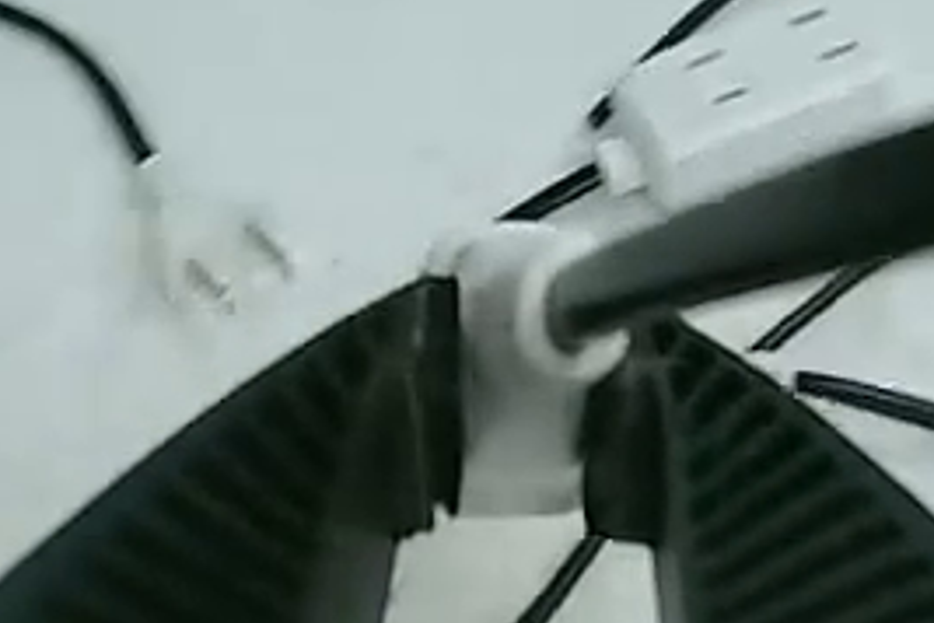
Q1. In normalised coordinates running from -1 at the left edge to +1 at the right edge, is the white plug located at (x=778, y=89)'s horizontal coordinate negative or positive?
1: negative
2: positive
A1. 2

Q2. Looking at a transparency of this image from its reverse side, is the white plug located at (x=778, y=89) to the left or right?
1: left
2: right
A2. 1

